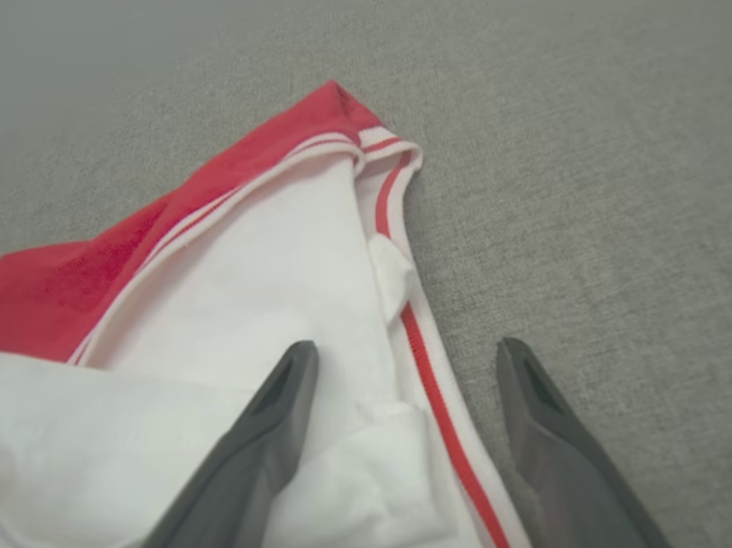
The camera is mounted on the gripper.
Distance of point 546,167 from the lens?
About 13 cm from the camera.
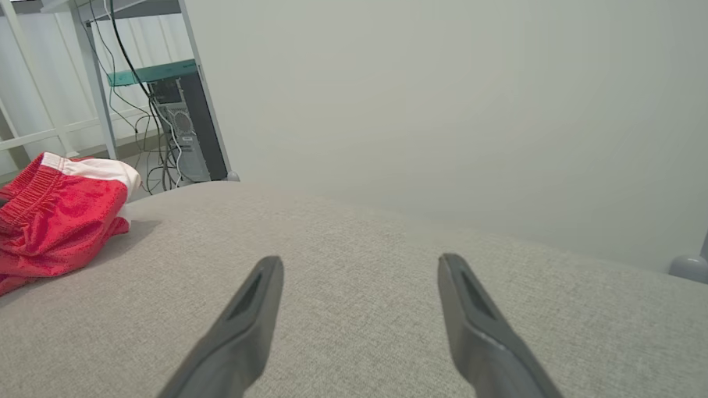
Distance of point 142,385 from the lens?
About 20 cm from the camera.
